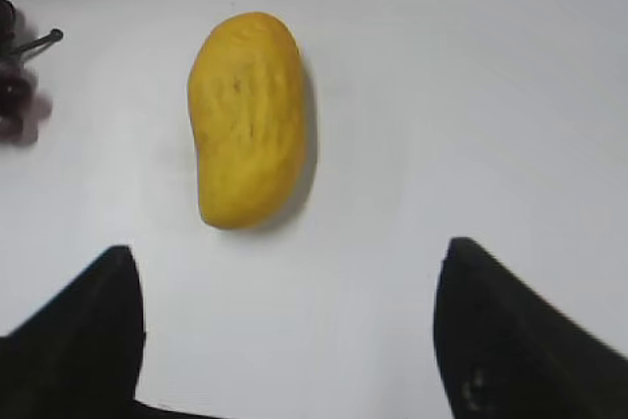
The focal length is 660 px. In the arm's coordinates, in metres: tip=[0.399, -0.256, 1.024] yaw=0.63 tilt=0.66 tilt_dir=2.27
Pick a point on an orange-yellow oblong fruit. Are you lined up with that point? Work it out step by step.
Orange-yellow oblong fruit: at (249, 117)
Spot straight below the gripper: (309, 307)
Error right in the image ≈ -0.028 m
Error up in the image ≈ 0.091 m
Image right, in the arm's axes = (cos(yaw), sin(yaw)) = (cos(0.63), sin(0.63)) = (0.808, 0.589)
Image up, in the arm's axes = (-sin(yaw), cos(yaw)) = (-0.589, 0.808)
Move = error right * image right + error up * image up = -0.028 * (0.808, 0.589) + 0.091 * (-0.589, 0.808) = (-0.076, 0.057) m
Goal = tip + move = (0.399, -0.256) + (-0.076, 0.057) = (0.323, -0.199) m
Length of the move = sqrt((-0.076)^2 + 0.057^2) = 0.095 m
Lined up (within 0.02 m)? 0.095 >= 0.02, so no
